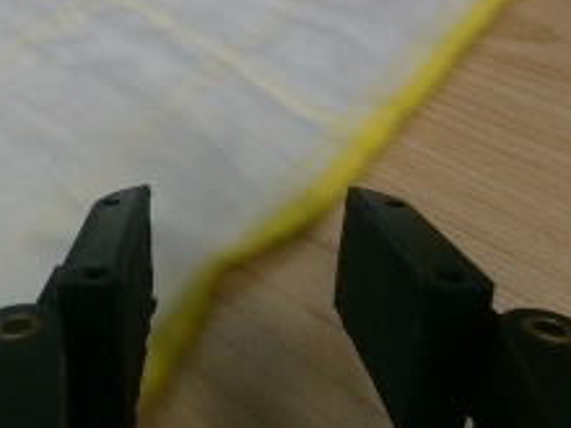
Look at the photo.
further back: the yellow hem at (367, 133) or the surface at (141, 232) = yellow hem at (367, 133)
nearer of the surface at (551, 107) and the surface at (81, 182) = surface at (81, 182)
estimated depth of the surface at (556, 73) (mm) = 167
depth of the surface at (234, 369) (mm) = 115
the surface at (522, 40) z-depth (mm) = 173
